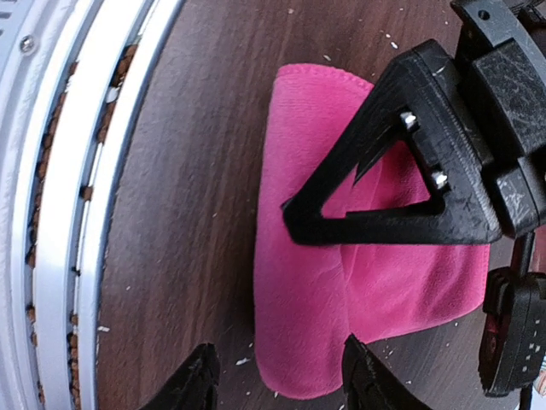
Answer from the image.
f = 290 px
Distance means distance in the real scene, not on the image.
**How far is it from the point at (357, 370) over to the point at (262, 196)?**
8.1 cm.

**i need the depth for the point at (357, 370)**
7.8 cm.

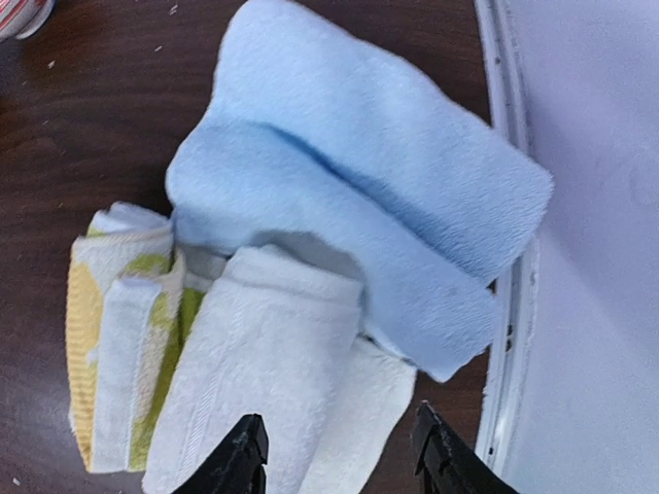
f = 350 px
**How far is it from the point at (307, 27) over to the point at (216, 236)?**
10.6 cm.

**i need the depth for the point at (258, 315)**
13.1 cm.

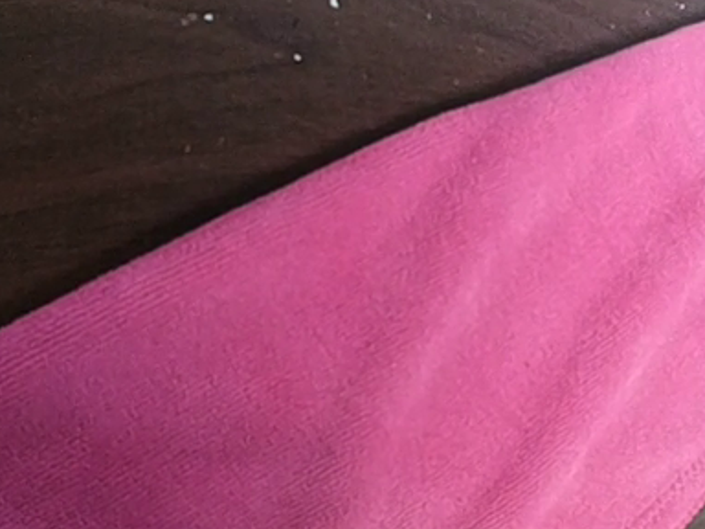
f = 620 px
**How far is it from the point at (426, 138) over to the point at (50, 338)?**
10.4 cm.

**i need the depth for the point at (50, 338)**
11.7 cm.

